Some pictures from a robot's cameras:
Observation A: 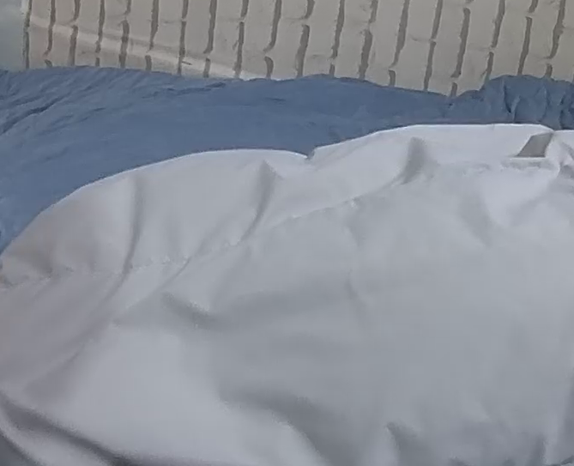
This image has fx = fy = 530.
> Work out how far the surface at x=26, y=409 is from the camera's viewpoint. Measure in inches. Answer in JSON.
{"estimate_in": 7.1}
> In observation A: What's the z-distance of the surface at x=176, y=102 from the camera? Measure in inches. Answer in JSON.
{"estimate_in": 40.6}
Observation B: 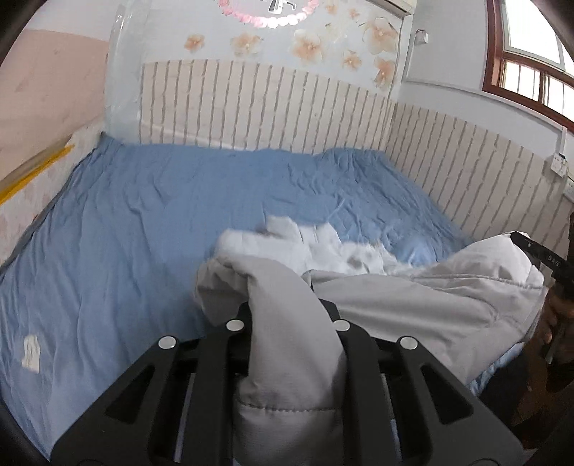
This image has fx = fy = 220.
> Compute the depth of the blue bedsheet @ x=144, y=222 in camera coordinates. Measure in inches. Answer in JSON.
{"estimate_in": 21.9}
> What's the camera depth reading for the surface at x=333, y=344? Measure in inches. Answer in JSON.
{"estimate_in": 2.7}
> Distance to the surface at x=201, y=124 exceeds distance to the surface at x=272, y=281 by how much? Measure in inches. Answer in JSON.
{"estimate_in": 42.7}
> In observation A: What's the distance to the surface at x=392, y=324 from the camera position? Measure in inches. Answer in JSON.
{"estimate_in": 7.7}
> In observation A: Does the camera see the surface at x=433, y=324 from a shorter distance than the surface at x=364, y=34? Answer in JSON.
{"estimate": true}
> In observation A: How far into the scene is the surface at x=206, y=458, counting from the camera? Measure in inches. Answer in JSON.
{"estimate_in": 6.9}
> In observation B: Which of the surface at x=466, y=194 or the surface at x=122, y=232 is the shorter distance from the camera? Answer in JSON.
{"estimate": "surface at x=122, y=232"}
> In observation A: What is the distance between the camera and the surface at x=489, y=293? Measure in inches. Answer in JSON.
{"estimate_in": 7.7}
